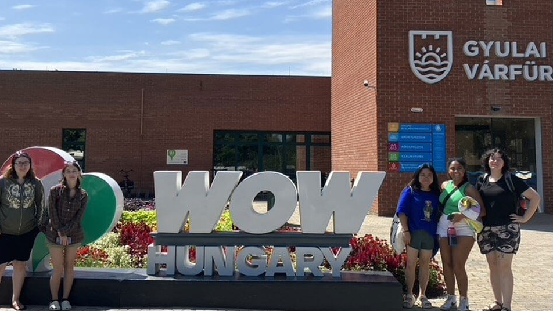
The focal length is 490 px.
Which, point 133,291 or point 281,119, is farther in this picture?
point 281,119

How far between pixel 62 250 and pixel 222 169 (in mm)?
15528

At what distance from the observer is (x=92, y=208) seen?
213 inches

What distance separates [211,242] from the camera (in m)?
5.35

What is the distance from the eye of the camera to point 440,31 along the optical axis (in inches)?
525

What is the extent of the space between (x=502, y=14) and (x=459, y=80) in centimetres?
225

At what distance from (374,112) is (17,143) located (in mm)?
15168

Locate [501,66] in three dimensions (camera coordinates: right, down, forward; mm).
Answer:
(6109, -2432, 13375)

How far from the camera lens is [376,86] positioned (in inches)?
518

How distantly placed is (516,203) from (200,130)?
16716 millimetres

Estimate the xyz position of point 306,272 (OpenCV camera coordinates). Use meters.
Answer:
(0.32, 1.28, 5.34)

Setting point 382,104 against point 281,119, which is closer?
point 382,104

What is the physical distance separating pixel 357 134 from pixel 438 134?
2.55m

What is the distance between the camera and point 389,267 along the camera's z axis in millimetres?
5817

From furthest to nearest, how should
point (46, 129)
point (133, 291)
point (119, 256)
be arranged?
point (46, 129) > point (119, 256) > point (133, 291)

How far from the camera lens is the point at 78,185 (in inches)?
195

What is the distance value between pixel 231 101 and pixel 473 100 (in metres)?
10.5

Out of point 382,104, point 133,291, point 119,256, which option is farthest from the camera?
point 382,104

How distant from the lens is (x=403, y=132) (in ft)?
42.9

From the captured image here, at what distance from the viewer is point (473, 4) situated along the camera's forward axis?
1342 cm

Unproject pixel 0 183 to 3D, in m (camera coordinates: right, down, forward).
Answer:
(-2.74, 0.28, 4.75)

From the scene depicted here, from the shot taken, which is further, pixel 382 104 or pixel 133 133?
pixel 133 133

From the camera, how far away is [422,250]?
16.8ft
